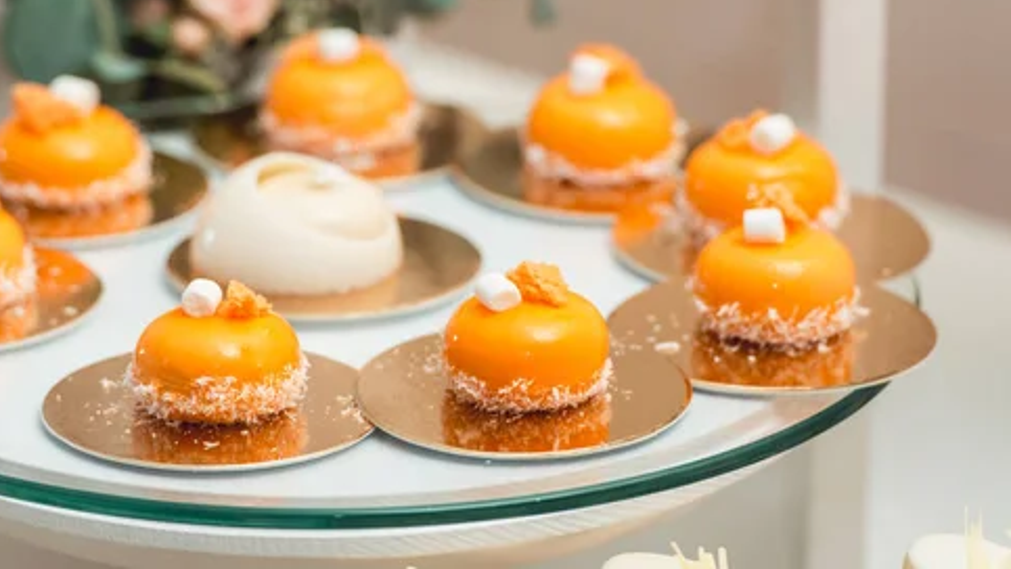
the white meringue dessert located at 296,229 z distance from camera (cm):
98.3
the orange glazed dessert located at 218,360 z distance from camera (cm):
88.2
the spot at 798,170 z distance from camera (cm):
100.9
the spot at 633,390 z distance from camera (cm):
90.6
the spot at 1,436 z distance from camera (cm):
88.8
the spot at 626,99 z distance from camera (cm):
107.4
